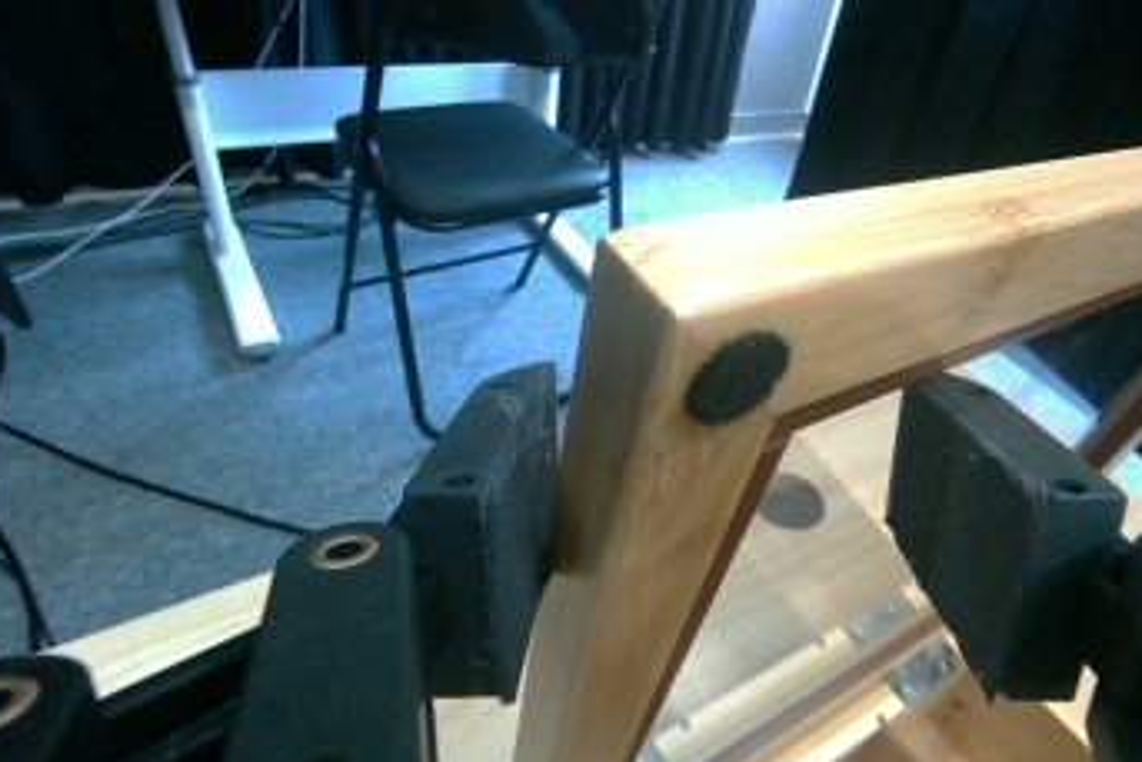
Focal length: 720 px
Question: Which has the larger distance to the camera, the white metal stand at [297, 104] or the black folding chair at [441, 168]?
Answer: Depth comparison of the white metal stand at [297, 104] and the black folding chair at [441, 168]: the farther is the white metal stand.

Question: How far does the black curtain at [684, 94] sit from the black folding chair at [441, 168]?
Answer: The black curtain at [684, 94] lies at a distance from the black folding chair at [441, 168] of about 138 centimeters.

